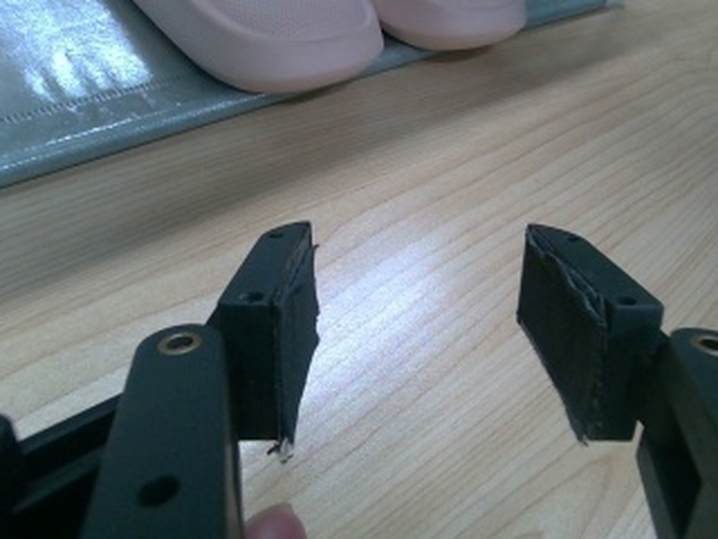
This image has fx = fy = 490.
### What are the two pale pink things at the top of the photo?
Slippers or clogs

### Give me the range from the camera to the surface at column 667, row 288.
21.8 centimeters.

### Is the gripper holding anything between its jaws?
No, the jaws are open with nothing between them.

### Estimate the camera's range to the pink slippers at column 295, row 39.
Roughly 19.8 centimeters.

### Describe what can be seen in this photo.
Two black gripper jaws stand open above a light surface with a wood grain. Behind them, the fronts of two pale pink shoes rest on a shiny grey-green mat. A small rounded pink shape shows at the bottom edge.

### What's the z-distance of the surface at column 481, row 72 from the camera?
About 27.7 centimeters from the camera.

